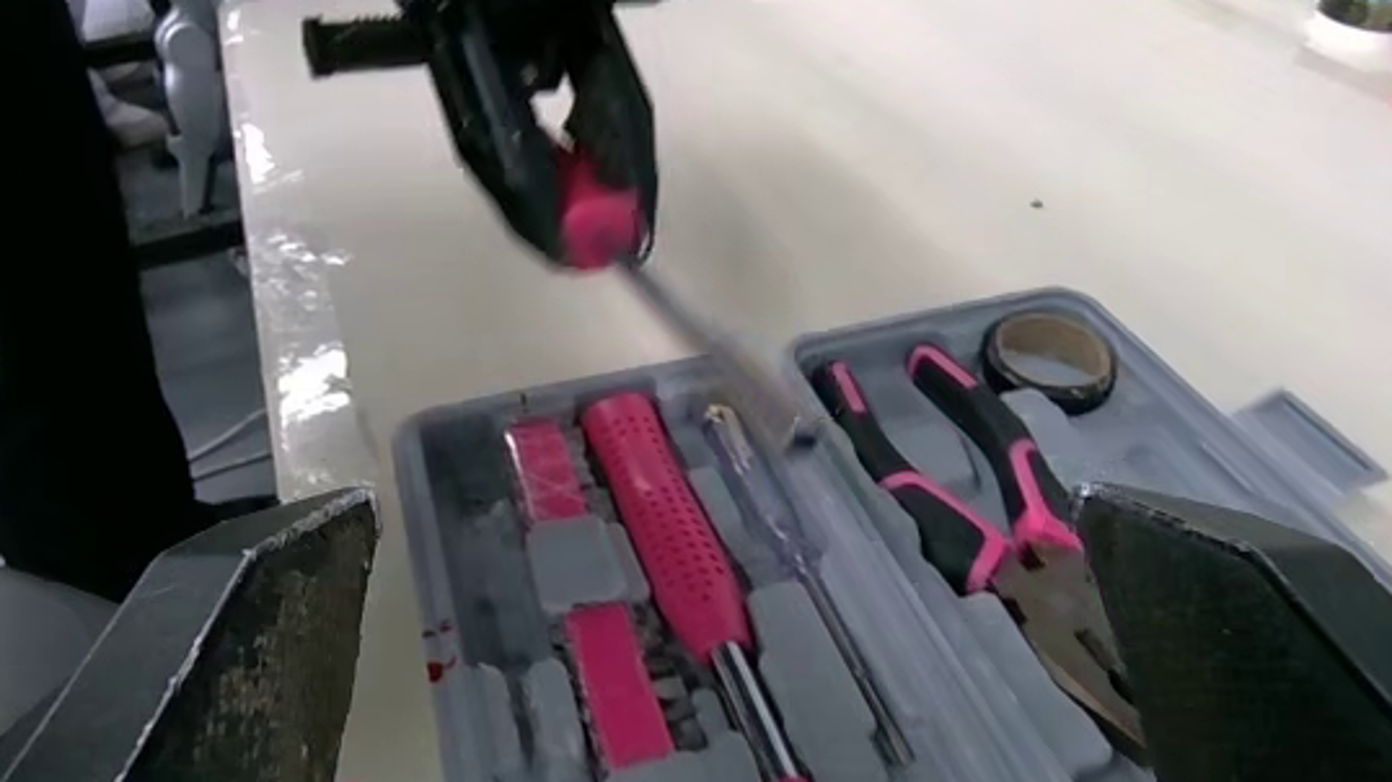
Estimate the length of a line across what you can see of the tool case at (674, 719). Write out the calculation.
True span: about 14.4 cm
Edge pixels: (445, 761), (1033, 654)
Apparent span = sqrt((1033 - 445)^2 + (761 - 654)^2) = 598 px
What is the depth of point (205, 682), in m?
0.065
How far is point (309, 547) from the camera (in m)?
0.085
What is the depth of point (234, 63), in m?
0.617
